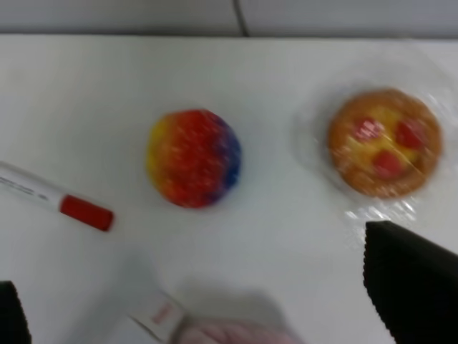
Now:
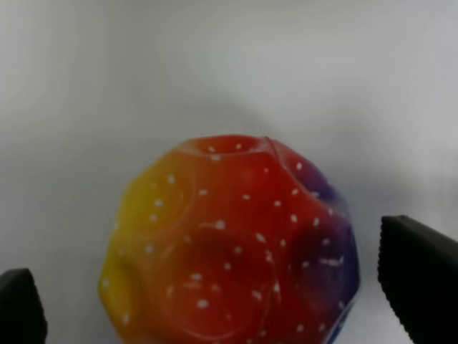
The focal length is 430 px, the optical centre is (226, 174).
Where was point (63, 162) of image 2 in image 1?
[139, 129]
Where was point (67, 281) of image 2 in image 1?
[145, 180]
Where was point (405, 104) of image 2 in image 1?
[287, 91]
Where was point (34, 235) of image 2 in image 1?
[129, 162]
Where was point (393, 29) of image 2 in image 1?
[281, 60]
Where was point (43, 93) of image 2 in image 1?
[128, 100]
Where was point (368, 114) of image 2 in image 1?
[271, 96]
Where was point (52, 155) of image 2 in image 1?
[134, 127]
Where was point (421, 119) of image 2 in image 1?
[294, 96]
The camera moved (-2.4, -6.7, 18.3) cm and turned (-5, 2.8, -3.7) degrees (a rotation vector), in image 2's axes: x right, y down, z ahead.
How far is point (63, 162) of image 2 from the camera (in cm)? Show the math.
Same point in image 1: (139, 129)
Lens distortion: small
With the camera's turn undone = (139, 129) rotated by (5, -2.8, 3.7) degrees = (120, 84)
Parallax in y = 84 − 162 = -78 px
Pixels from centre = 84 − 174 = -90 px
Depth = (focal length × move down − pixels from centre × move ahead) ÷ parallax = (430 × (-6.7) − (-90) × 18.3) ÷ (-78) = (-2881 − (-1647)) ÷ (-78) = -1234 ÷ (-78) = 15.8 cm
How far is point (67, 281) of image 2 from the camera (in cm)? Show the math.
Same point in image 1: (145, 180)
Lens distortion: small
With the camera's turn undone = (145, 180) rotated by (5, -2.8, 3.7) degrees = (124, 136)
Parallax in y = 136 − 281 = -145 px
Pixels from centre = 136 − 174 = -38 px
Depth = (focal length × move down − pixels from centre × move ahead) ÷ parallax = (430 × (-6.7) − (-38) × 18.3) ÷ (-145) = (-2881 − (-695.4)) ÷ (-145) = -2185.6 ÷ (-145) = 15.1 cm
